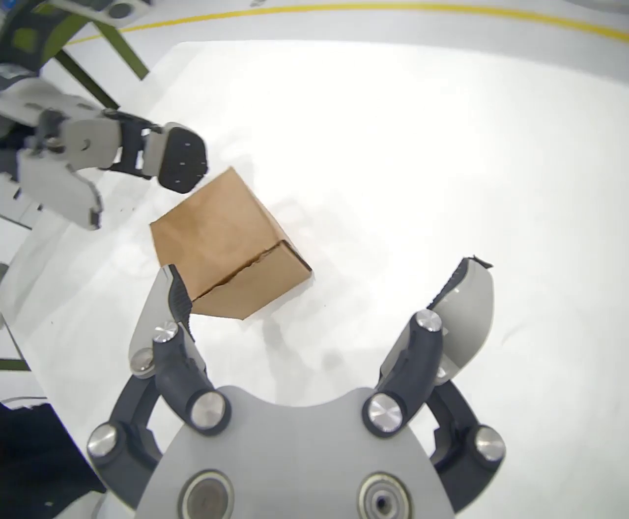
pixel 81,379 range from camera: 25 cm.
distance the box @ 227,245 to pixel 46,199: 9 cm.
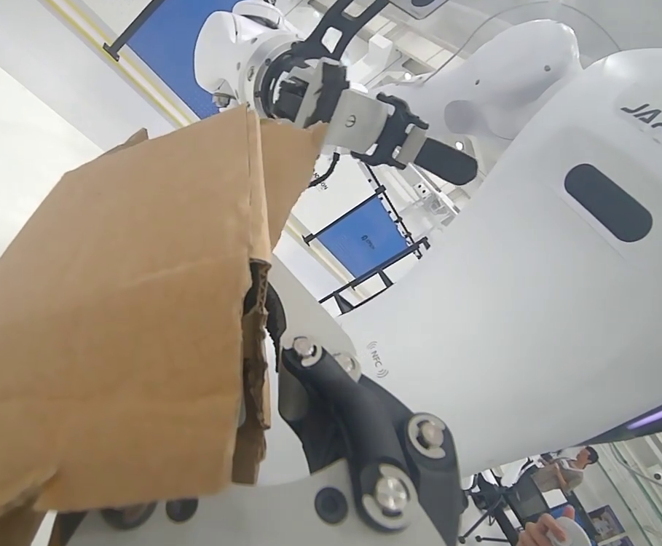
pixel 203,442 range from camera: 6 cm.
distance pixel 203,442 to pixel 525,3: 553 cm.
